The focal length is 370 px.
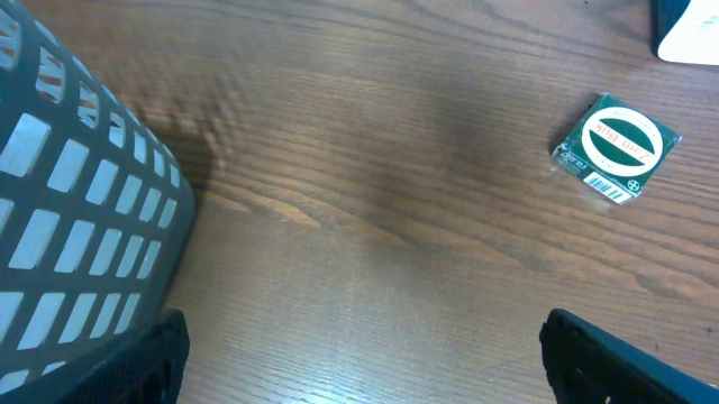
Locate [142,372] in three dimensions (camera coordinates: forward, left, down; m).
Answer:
(0.082, 0.050, 0.038)

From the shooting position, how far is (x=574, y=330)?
0.08 metres

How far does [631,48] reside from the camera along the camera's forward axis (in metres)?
0.32

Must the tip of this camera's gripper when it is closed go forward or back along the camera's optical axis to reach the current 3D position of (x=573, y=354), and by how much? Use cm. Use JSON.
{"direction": "back", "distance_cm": 1.8}

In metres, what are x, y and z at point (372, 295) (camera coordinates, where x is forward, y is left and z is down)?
(0.282, -0.008, 0.071)

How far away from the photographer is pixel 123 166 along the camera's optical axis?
20.2 centimetres

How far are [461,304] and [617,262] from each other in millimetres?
122

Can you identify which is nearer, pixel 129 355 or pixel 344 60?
pixel 129 355

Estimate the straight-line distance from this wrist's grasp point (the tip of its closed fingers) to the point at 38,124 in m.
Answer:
0.16

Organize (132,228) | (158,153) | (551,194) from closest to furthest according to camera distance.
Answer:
(132,228) < (158,153) < (551,194)

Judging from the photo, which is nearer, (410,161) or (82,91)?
(82,91)

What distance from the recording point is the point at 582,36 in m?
0.33

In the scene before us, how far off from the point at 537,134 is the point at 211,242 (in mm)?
290

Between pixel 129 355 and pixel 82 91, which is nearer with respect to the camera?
pixel 129 355

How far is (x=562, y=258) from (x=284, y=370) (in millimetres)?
227

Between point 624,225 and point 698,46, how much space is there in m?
0.16

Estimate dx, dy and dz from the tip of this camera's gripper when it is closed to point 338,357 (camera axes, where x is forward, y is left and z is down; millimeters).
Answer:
(176, 16, 81)

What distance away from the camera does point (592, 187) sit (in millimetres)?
291

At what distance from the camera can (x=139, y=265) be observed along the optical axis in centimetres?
24.0

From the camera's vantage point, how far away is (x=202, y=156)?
33.1 cm

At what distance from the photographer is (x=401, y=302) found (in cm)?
27.9

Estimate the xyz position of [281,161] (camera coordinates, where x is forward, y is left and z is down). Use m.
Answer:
(0.322, 0.071, -0.037)

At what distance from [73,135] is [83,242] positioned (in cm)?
5.6

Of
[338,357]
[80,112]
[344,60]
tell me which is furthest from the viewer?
[344,60]

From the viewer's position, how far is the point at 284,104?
1.112 feet

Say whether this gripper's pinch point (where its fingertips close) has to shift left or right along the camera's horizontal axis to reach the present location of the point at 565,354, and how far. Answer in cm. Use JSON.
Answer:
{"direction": "right", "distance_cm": 4.6}

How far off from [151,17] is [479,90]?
13.76 inches
